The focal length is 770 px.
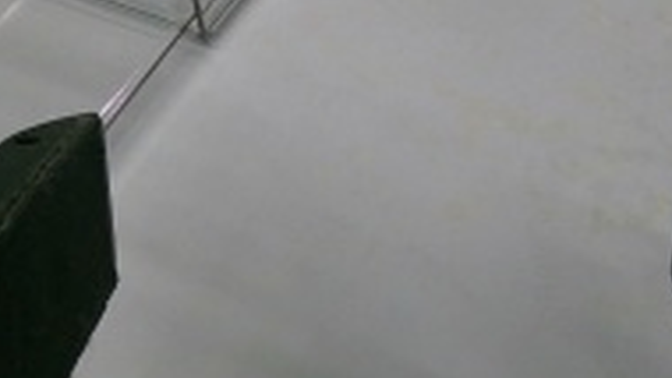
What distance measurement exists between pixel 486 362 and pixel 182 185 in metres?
0.070

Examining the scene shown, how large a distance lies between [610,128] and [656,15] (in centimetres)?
3.8

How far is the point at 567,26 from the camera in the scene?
181 mm

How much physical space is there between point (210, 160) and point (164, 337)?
3.9cm

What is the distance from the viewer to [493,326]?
0.465 ft

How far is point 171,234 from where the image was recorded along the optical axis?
154 millimetres

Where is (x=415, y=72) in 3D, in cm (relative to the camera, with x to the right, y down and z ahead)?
(1.8, -2.7, 17.5)

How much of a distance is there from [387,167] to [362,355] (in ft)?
0.134

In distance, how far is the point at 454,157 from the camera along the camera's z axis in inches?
6.38

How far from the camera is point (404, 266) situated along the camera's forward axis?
0.149 meters

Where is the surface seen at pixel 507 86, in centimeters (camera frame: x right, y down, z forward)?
(3.8, -2.3, 17.2)

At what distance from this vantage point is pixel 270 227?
15.4 centimetres

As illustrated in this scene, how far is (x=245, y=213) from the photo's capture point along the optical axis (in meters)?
0.156

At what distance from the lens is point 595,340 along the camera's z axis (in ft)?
0.458

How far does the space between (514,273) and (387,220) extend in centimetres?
2.6

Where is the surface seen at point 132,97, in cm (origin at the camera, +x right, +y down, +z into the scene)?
(-4.6, -2.1, 17.4)

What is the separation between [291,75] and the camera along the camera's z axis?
0.576 ft
